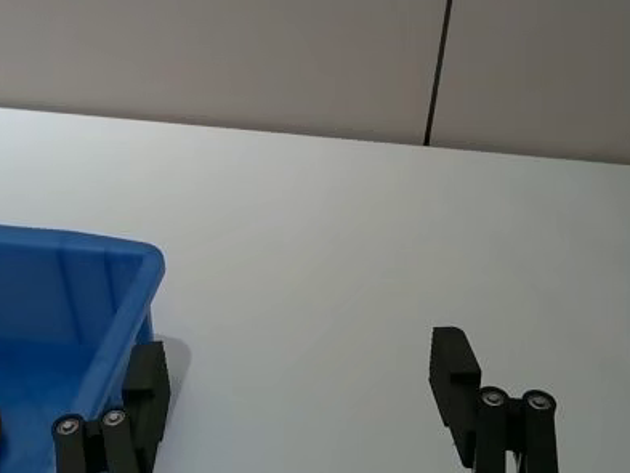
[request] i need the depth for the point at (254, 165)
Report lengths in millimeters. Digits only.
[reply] 487
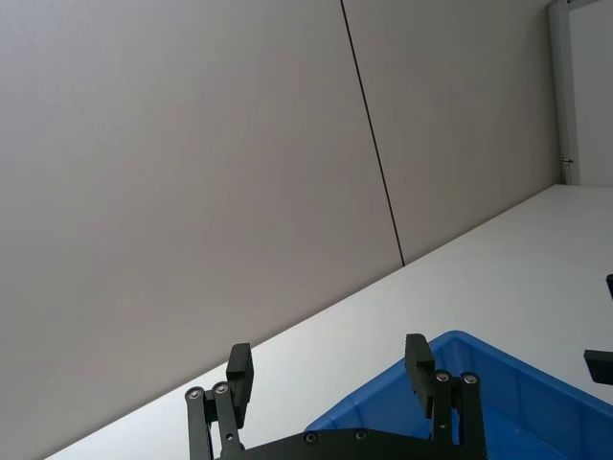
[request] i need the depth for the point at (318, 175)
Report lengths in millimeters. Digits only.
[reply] 545
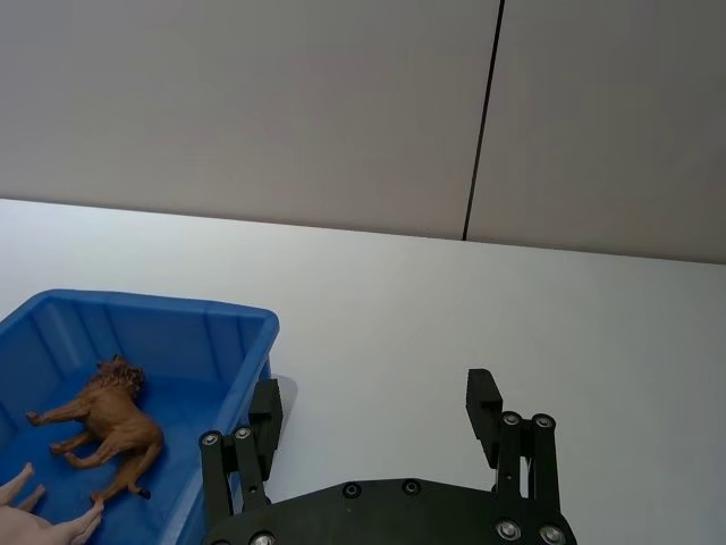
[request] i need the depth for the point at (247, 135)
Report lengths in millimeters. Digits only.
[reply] 500
